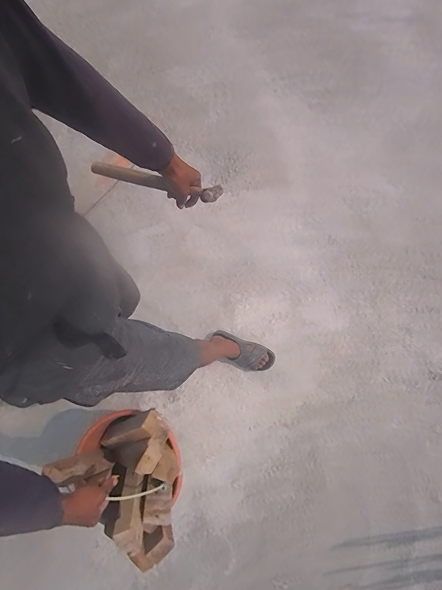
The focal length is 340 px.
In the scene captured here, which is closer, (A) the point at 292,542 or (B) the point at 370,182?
(A) the point at 292,542

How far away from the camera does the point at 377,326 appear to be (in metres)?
1.543

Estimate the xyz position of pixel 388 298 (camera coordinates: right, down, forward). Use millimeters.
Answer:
(784, 18, 1567)

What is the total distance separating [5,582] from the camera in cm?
124.9

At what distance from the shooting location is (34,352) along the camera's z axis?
1.424 ft

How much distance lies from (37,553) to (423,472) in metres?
1.588

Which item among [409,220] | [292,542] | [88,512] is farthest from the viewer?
[409,220]

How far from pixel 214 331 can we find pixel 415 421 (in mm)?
965

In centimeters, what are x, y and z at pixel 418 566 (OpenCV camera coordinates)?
(77.5, 106.5, 131.9)

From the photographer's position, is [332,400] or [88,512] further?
[332,400]

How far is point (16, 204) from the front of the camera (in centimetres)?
28.5

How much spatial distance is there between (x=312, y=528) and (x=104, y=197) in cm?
173.8

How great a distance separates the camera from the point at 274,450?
4.571 feet

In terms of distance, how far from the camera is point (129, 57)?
2.071 m

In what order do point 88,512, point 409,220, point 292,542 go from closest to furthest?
point 88,512 → point 292,542 → point 409,220

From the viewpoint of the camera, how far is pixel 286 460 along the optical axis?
1.379 metres

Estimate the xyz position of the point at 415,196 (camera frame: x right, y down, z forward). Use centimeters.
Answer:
(97.9, -49.8, 169.1)

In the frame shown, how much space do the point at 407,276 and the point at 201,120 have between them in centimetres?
137.8

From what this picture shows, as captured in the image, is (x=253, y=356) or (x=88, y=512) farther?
(x=253, y=356)

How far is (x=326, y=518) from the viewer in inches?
50.89

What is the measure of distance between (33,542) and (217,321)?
113.4cm

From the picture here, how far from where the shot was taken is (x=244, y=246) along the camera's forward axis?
66.00 inches

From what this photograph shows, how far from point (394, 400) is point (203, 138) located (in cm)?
164.6
